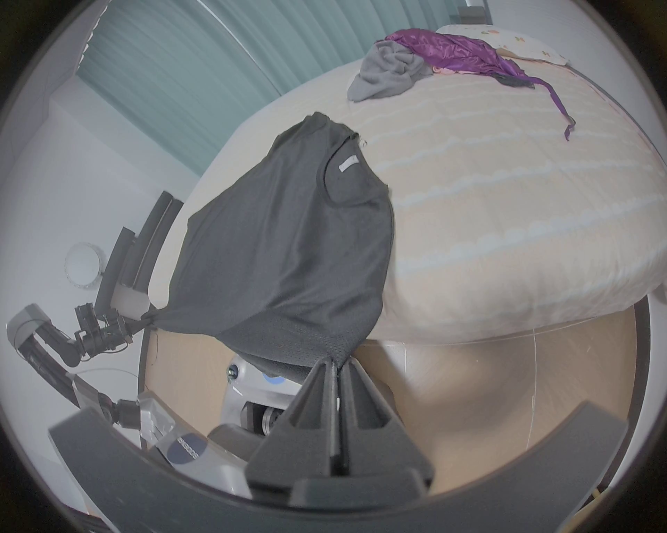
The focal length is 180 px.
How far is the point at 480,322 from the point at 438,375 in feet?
1.200

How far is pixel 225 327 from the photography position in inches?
9.48

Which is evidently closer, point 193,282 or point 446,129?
point 446,129

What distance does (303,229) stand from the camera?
22.0cm

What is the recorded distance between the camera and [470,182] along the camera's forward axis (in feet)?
0.525

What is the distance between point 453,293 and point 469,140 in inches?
8.57

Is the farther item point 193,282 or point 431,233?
point 193,282

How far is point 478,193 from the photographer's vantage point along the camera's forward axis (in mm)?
151

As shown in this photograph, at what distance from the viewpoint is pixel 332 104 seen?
0.416m

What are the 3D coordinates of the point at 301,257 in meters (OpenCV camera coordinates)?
(-0.036, -0.010, 0.205)

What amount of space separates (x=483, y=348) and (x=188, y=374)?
1595 millimetres

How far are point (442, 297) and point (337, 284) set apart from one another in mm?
101

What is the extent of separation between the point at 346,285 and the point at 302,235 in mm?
89

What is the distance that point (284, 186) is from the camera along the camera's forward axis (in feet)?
1.034

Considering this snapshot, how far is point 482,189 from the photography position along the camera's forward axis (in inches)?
5.92

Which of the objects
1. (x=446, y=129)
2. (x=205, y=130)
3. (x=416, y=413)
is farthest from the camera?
(x=205, y=130)

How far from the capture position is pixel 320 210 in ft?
0.793

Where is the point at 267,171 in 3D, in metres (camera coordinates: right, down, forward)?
(-0.153, -0.220, 0.375)

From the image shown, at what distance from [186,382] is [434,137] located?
66.11 inches

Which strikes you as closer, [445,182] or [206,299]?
[445,182]

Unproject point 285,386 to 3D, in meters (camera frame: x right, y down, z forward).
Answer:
(-0.102, 0.254, 0.332)

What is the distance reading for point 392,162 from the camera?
227 mm

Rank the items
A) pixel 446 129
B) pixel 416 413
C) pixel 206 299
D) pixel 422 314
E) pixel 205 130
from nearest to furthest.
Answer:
pixel 422 314
pixel 446 129
pixel 206 299
pixel 416 413
pixel 205 130
